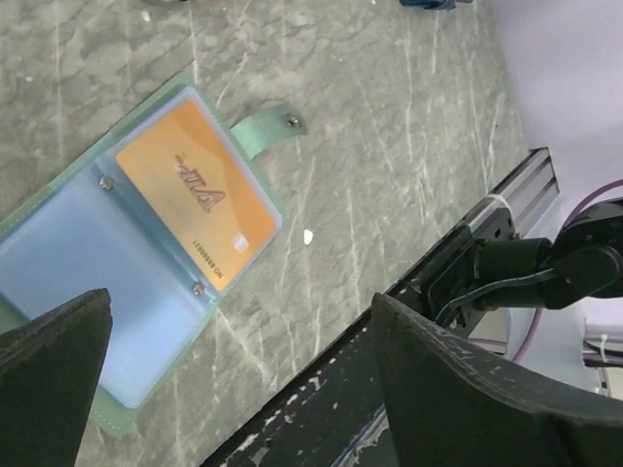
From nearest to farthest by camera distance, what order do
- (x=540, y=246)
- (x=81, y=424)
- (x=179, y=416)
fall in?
(x=81, y=424) → (x=179, y=416) → (x=540, y=246)

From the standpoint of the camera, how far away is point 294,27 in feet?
1.078

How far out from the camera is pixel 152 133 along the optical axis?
0.222 metres

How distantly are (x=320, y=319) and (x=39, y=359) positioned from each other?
235mm

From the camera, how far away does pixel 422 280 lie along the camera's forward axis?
1.353 ft

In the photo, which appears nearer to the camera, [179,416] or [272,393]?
[179,416]

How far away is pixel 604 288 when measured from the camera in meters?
0.380

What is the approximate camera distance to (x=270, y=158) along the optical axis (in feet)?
0.982

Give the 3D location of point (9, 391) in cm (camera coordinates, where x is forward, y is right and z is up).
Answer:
(8.2, -5.6, -3.0)

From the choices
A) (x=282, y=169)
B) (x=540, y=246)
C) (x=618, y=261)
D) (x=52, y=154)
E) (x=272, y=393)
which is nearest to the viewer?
(x=52, y=154)

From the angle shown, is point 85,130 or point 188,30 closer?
point 85,130

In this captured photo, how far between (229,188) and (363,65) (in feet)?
0.621

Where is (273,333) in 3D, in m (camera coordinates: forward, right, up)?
(0.287, -0.023, -0.061)

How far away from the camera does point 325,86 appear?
1.137ft

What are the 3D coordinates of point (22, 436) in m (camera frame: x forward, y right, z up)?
(0.087, -0.057, -0.040)

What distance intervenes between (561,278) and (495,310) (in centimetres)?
8.5

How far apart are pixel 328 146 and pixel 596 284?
225 millimetres

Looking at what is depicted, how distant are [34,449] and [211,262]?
0.498ft

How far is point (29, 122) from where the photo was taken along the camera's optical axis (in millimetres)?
195

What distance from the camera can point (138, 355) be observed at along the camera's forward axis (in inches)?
8.30

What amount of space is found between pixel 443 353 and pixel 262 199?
18.4 centimetres

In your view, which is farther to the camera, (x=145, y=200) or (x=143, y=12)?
(x=143, y=12)

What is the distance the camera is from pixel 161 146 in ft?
0.737
